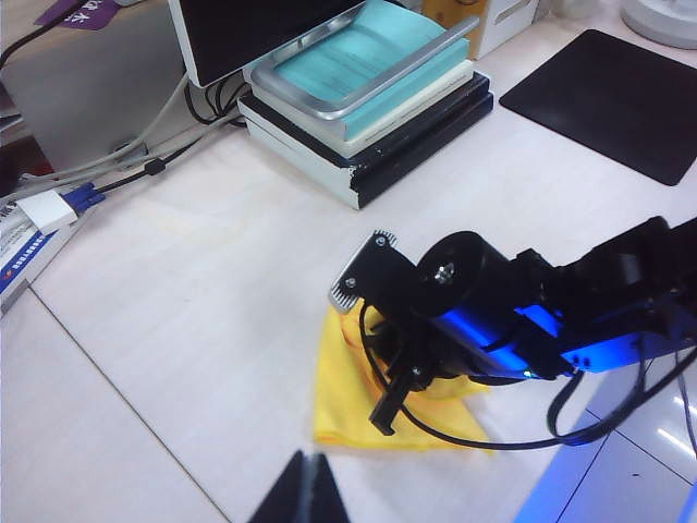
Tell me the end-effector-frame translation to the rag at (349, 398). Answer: left: 1mm, down: 246mm, forward: 269mm
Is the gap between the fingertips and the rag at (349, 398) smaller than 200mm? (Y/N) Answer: N
